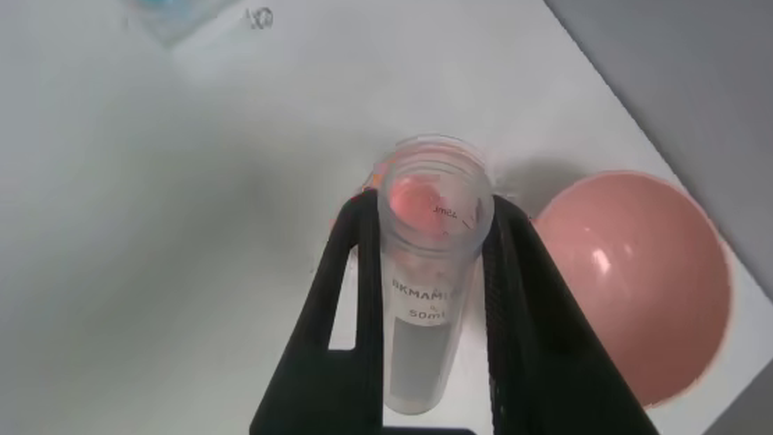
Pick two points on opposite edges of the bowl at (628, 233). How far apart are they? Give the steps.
Actual span: about 14.7 cm
Edges: (595, 176), (705, 369)
Apparent span = sqrt((705 - 595)^2 + (369 - 176)^2) = 222 px
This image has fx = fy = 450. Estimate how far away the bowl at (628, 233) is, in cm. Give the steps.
Depth = focal length * actual span / apparent span = 450 * 14.7 / 222 = 29.8 cm
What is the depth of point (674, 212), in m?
0.30
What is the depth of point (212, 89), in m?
0.32
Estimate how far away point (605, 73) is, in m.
0.36
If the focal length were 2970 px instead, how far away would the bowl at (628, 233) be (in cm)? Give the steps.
Depth = focal length * actual span / apparent span = 2970 * 14.7 / 222 = 196.7 cm
